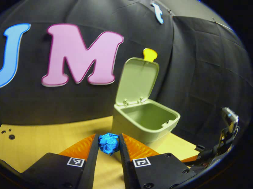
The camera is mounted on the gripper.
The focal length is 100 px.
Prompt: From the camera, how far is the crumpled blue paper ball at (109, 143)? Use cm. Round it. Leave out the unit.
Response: 11

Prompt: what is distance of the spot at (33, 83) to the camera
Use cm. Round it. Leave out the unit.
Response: 25

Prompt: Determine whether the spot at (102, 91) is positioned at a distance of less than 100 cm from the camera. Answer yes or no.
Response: Yes

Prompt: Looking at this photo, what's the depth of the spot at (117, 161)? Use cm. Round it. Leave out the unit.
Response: 35

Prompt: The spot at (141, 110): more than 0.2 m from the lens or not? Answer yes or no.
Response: Yes

